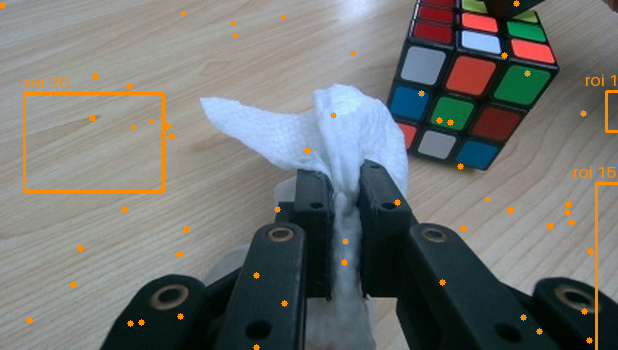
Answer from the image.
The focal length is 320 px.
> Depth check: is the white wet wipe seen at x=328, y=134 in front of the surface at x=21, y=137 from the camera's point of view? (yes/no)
yes
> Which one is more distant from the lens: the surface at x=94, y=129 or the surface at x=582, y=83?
Of the surface at x=94, y=129 and the surface at x=582, y=83, the one sitting further away is the surface at x=582, y=83.
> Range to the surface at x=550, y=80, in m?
The surface at x=550, y=80 sits 0.112 m from the camera.
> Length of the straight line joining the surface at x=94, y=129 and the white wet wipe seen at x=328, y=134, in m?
The distance from the surface at x=94, y=129 to the white wet wipe seen at x=328, y=134 is 0.144 m.
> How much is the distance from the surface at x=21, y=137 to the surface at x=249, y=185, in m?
The straight-line distance between the surface at x=21, y=137 and the surface at x=249, y=185 is 0.130 m.
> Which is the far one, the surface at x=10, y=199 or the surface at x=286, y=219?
Comparing the surface at x=10, y=199 with the surface at x=286, y=219, the object at greater depth is the surface at x=10, y=199.
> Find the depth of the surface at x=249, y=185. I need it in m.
The camera sees the surface at x=249, y=185 at a depth of 0.155 m.
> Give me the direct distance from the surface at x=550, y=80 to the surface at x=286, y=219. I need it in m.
The surface at x=286, y=219 lies at a distance from the surface at x=550, y=80 of about 0.106 m.
